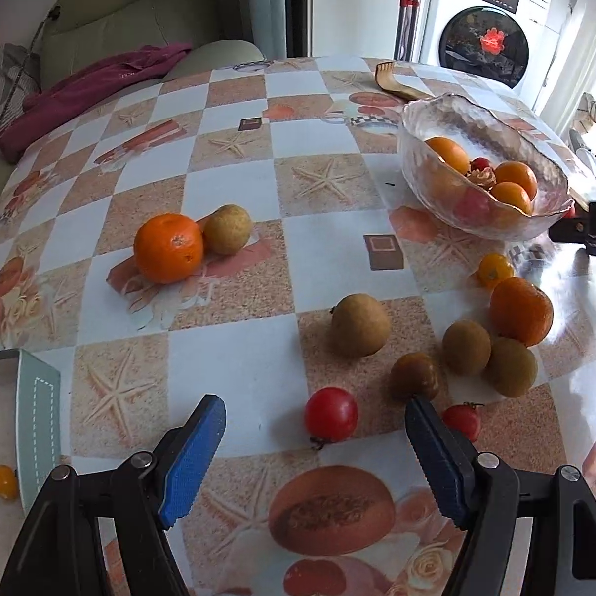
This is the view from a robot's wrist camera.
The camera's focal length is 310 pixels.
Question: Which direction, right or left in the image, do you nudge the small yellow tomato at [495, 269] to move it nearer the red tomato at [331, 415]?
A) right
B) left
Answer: B) left

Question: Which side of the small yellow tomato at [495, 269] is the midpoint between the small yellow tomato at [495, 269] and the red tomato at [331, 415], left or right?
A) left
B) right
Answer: A) left

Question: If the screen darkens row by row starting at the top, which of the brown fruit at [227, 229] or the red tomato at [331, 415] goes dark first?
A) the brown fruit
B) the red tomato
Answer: A) the brown fruit

